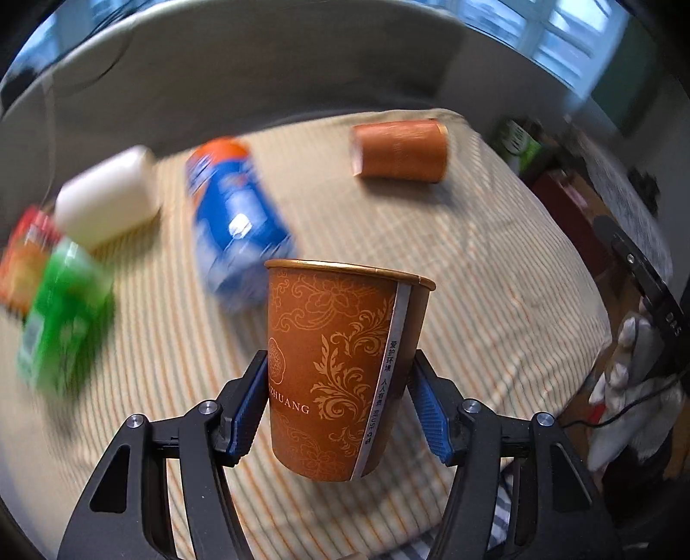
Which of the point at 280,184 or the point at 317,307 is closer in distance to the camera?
the point at 317,307

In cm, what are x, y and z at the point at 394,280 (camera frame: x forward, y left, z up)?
(7.7, -1.6, 0.2)

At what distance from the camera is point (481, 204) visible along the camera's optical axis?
26.2 centimetres

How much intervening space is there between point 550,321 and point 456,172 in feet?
0.666

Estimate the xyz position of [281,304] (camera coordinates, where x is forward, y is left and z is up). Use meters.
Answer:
(0.087, 0.019, -0.006)

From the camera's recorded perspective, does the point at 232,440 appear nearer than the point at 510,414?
Yes

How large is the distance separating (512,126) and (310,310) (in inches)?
28.85

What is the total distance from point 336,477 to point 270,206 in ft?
0.494

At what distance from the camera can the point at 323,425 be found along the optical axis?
0.082 metres

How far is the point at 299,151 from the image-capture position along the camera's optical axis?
10.25 inches

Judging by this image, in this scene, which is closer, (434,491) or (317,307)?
(317,307)

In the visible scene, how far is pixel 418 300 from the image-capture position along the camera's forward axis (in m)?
0.084

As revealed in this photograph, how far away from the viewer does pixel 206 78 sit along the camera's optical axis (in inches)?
8.56

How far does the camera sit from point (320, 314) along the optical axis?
0.257 ft

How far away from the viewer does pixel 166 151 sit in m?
0.267

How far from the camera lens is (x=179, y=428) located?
6.0 cm

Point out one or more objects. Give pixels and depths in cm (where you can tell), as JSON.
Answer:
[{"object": "blue snack bag", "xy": [237, 220], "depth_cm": 13.7}, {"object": "red packet", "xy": [26, 254]}, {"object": "white cup", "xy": [108, 194]}, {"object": "orange paper cup", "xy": [341, 366], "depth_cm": 7.9}, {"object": "green box", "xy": [65, 315]}]

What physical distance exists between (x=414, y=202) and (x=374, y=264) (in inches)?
3.51
